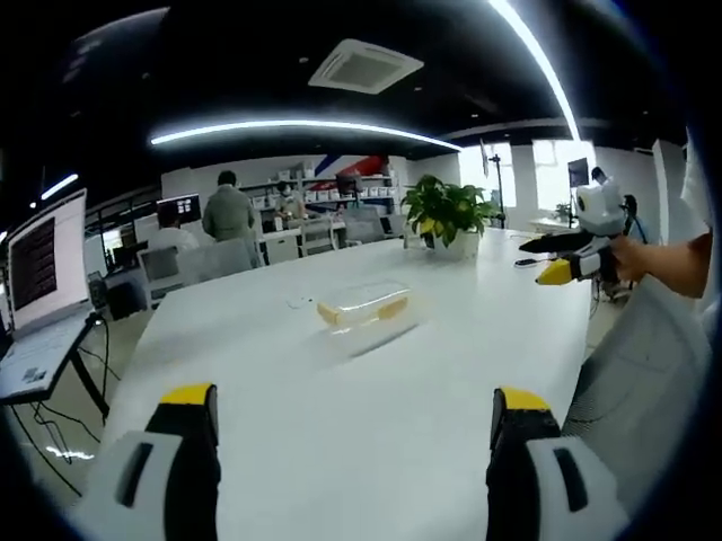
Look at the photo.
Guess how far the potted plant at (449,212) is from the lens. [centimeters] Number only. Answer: 78.4
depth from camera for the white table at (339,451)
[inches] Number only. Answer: 7.8
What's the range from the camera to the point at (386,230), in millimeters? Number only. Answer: 3178
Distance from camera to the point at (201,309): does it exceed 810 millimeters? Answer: no
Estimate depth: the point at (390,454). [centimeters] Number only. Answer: 18.8
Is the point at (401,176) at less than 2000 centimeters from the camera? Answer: yes
